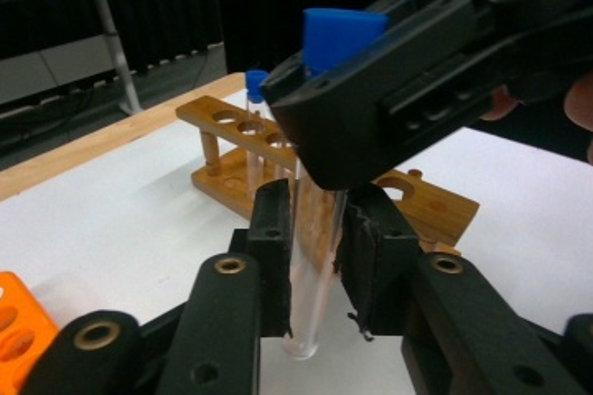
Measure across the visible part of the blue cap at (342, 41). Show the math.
True size ≈ 1.5 cm
Edges: (303, 41), (371, 41)
Apparent size = 371 − 303 = 68 px
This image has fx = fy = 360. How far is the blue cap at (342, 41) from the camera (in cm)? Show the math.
Distance = focal length × true size ÷ apparent size = 360 × 1.5 ÷ 68 = 7.9 cm
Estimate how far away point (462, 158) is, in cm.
38.3
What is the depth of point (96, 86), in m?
2.079
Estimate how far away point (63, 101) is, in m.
1.962
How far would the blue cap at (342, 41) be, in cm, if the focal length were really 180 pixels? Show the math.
Distance = focal length × true size ÷ apparent size = 180 × 1.5 ÷ 68 = 4.0 cm
